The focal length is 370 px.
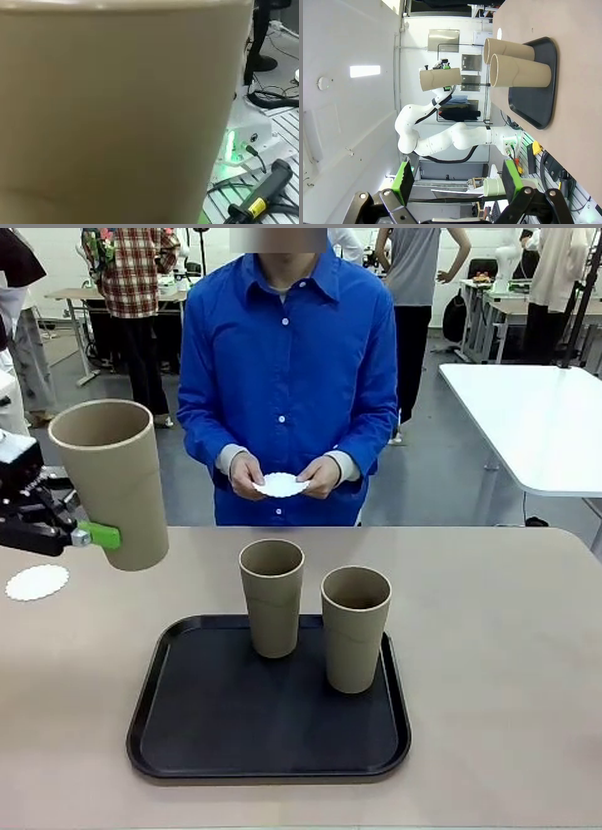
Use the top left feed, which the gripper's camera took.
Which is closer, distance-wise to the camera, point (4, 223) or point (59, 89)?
point (59, 89)

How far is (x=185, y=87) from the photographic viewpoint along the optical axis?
0.221 ft

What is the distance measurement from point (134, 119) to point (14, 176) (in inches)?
1.12

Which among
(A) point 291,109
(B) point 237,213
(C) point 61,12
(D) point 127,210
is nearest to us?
(C) point 61,12

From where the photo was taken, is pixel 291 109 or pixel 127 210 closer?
pixel 127 210

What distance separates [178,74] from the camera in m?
0.07

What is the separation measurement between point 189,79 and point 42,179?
0.04 meters

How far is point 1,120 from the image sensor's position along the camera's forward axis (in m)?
0.07

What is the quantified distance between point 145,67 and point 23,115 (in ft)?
0.08

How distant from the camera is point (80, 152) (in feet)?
0.22

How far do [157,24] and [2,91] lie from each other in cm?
2.9

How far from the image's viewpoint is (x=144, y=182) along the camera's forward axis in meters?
0.07

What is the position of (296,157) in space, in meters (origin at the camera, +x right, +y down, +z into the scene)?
(0.355, 0.108, 0.846)

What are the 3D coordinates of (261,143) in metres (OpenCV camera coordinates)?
(0.265, 0.074, 0.849)

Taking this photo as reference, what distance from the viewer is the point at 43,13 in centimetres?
5.4

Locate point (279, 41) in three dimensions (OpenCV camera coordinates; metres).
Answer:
(1.292, -0.682, 3.489)

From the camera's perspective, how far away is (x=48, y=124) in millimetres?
64

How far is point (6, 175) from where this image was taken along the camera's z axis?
73 mm

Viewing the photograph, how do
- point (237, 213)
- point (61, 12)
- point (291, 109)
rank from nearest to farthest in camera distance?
point (61, 12)
point (237, 213)
point (291, 109)

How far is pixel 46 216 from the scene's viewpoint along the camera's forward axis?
0.08 metres

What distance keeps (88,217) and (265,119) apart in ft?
2.73
